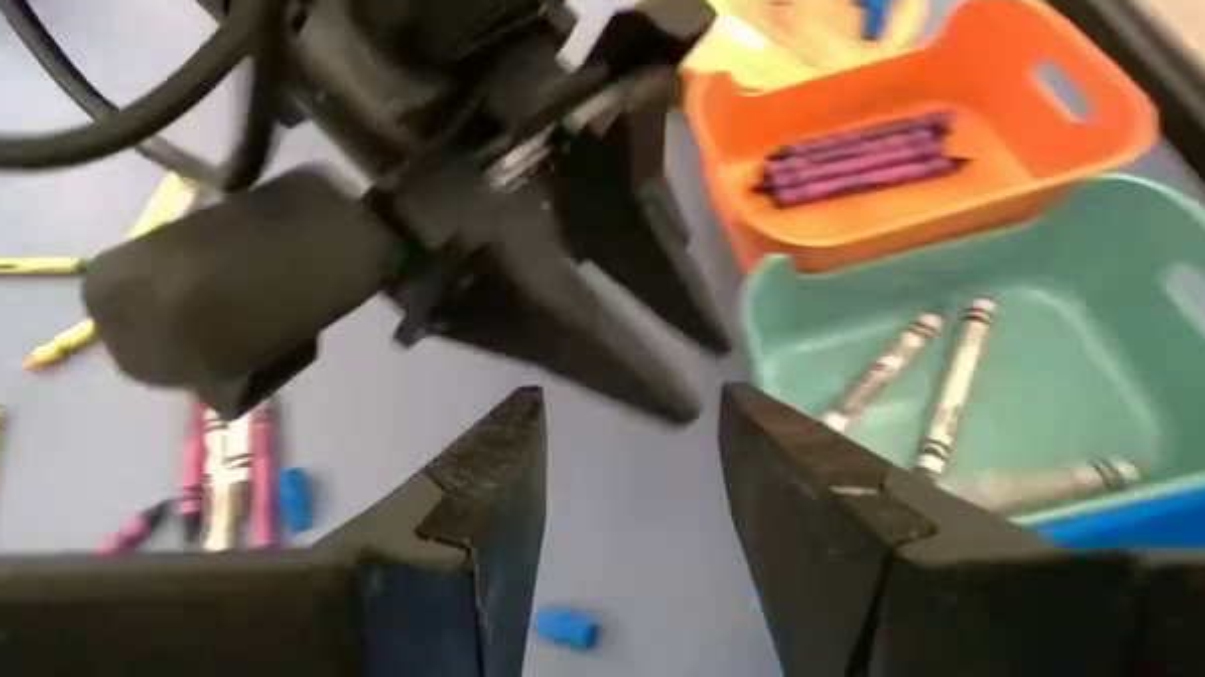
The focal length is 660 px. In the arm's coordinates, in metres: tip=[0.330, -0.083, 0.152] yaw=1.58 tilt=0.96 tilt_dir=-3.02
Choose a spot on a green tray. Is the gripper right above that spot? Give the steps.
Green tray: pixel (1097, 373)
Going straight down, the gripper lands at: (659, 598)
Error right in the image ≈ 0.172 m
Error up in the image ≈ 0.074 m
Image right, in the arm's axes = (cos(yaw), sin(yaw)) = (cos(1.58), sin(1.58)) = (-0.009, 1.000)
Image up, in the arm's axes = (-sin(yaw), cos(yaw)) = (-1.000, -0.009)
Move = error right × image right + error up × image up = 0.172 × (-0.009, 1.000) + 0.074 × (-1.000, -0.009) = (-0.076, 0.171) m
Target = tip + move = (0.330, -0.083) + (-0.076, 0.171) = (0.254, 0.088) m
Distance to move = √((-0.076)² + 0.171²) = 0.187 m
Lined up (within 0.02 m)? 0.187 ≥ 0.02, so no
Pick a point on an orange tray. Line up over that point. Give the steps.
Orange tray: pixel (1038, 146)
Going straight down, the gripper lands at: (659, 598)
Error right in the image ≈ 0.178 m
Error up in the image ≈ 0.172 m
Image right, in the arm's axes = (cos(yaw), sin(yaw)) = (cos(1.58), sin(1.58)) = (-0.009, 1.000)
Image up, in the arm's axes = (-sin(yaw), cos(yaw)) = (-1.000, -0.009)
Move = error right × image right + error up × image up = 0.178 × (-0.009, 1.000) + 0.172 × (-1.000, -0.009) = (-0.174, 0.176) m
Target = tip + move = (0.330, -0.083) + (-0.174, 0.176) = (0.156, 0.093) m
Distance to move = √((-0.174)² + 0.176²) = 0.247 m
Lined up before the move (within 0.02 m)? 0.247 ≥ 0.02, so no
